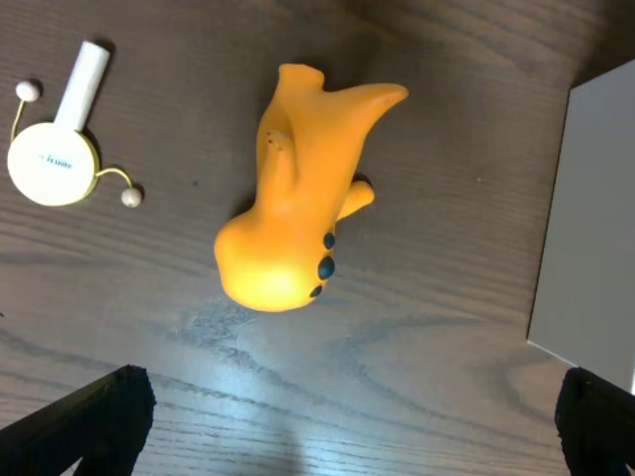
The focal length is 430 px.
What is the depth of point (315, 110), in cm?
22.8
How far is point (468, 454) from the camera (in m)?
0.31
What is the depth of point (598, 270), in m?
0.24
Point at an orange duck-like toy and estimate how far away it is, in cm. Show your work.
Pixel: (293, 198)
Opposite edges: (260, 311), (342, 90)
Size in the image = √((342 - 260)² + (311 - 90)²) = 236 px
Physical size ≈ 13.0 cm
Distance from the camera = focal length × physical size / size in the image = 430 × 13.0 / 236 = 23.7 cm
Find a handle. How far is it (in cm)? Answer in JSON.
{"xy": [84, 86], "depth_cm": 25.7}
